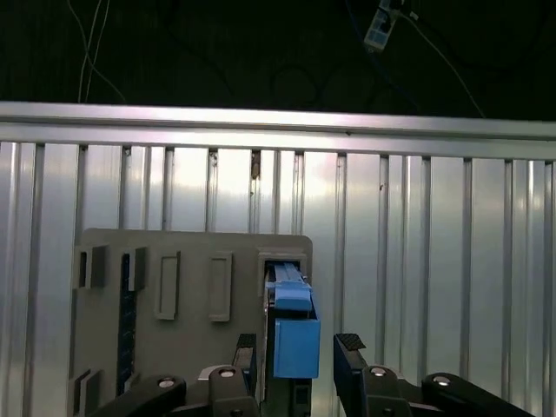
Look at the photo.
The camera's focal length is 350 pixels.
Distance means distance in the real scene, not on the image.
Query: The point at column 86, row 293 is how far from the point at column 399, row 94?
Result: 1141 millimetres
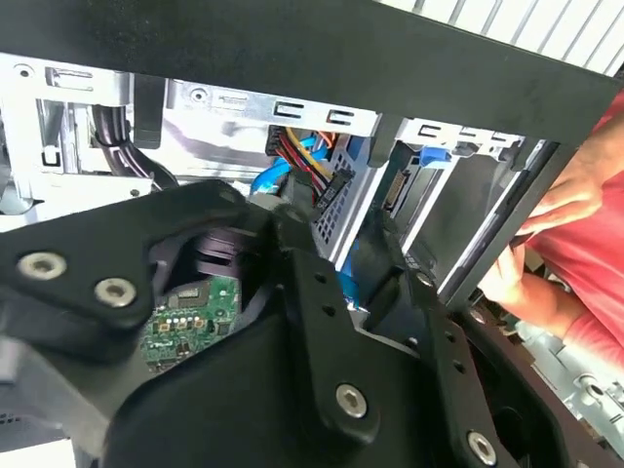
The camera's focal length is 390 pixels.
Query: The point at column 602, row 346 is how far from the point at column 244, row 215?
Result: 874 millimetres
